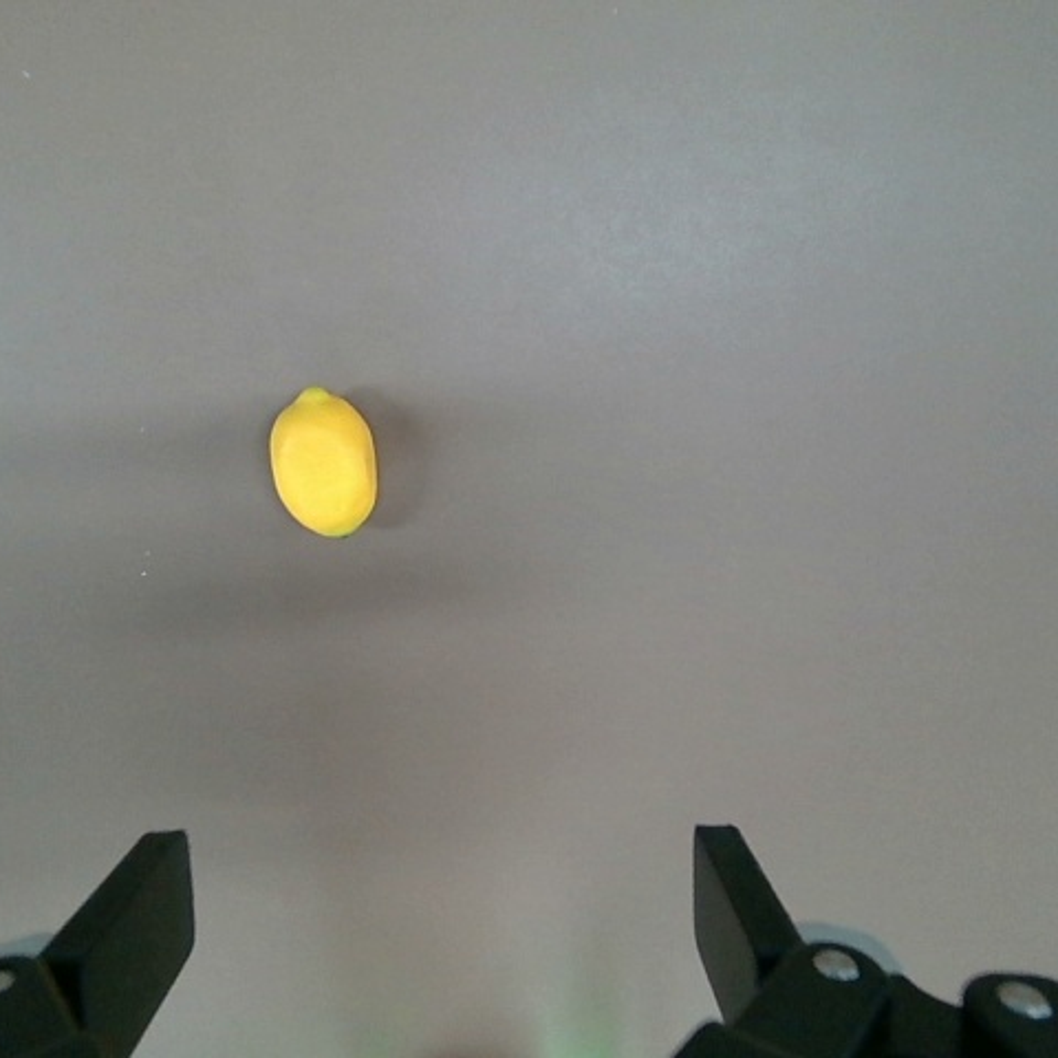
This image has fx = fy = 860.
Q: open gripper how much for the lemon?
a) 3.6 cm b) 2.2 cm c) 6.0 cm
A: c
Q: Compute the real length of the lemon.
a) 5.9 cm b) 8.7 cm c) 4.0 cm
A: b
